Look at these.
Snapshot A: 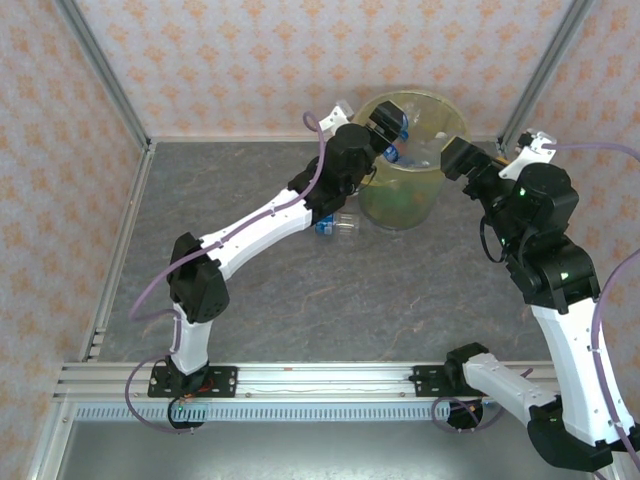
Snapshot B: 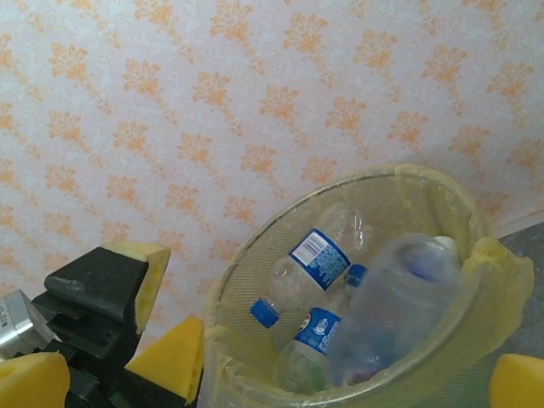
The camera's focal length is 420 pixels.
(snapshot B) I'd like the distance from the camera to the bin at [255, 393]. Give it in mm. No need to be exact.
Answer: Approx. 312 mm
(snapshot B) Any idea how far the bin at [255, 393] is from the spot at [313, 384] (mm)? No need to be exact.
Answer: Approx. 109 mm
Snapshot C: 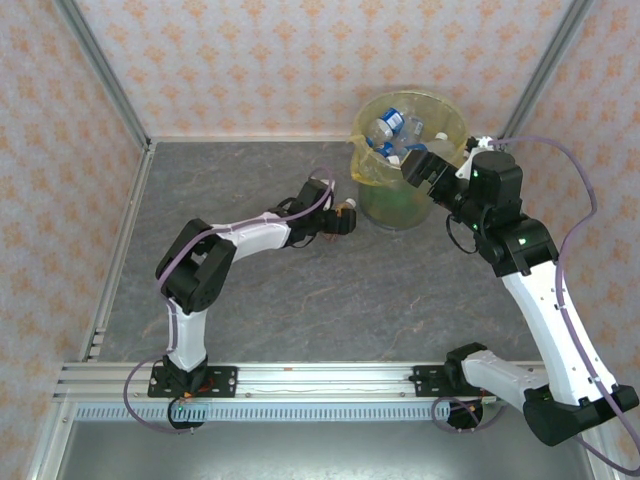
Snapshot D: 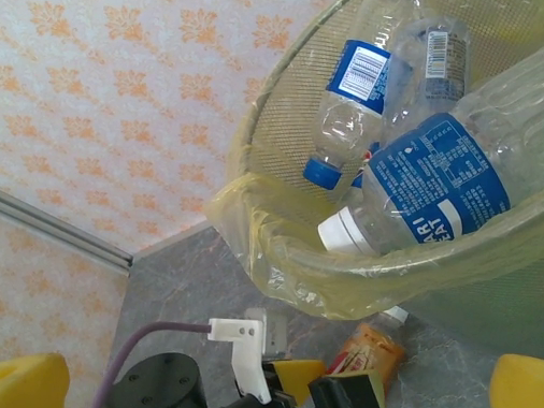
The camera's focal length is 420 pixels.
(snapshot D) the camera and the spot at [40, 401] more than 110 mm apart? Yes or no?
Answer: No
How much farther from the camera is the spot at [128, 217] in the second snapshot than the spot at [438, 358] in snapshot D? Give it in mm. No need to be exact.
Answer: 274 mm
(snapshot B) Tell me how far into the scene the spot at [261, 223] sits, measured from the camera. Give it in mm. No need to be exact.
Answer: Approx. 700 mm
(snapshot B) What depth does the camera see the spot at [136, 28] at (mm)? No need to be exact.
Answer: Approx. 537 mm
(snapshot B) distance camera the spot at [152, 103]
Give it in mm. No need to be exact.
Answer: Approx. 592 mm
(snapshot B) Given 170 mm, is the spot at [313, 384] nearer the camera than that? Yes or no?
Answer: No
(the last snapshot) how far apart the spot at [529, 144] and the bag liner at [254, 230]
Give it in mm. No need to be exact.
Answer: Approx. 155 mm
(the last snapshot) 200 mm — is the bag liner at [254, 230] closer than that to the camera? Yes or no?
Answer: No
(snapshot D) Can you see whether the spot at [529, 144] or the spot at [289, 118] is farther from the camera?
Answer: The spot at [289, 118]
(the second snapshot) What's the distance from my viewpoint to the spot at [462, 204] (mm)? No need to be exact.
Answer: Approx. 346 mm
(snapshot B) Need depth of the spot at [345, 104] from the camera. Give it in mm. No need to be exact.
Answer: Approx. 586 mm
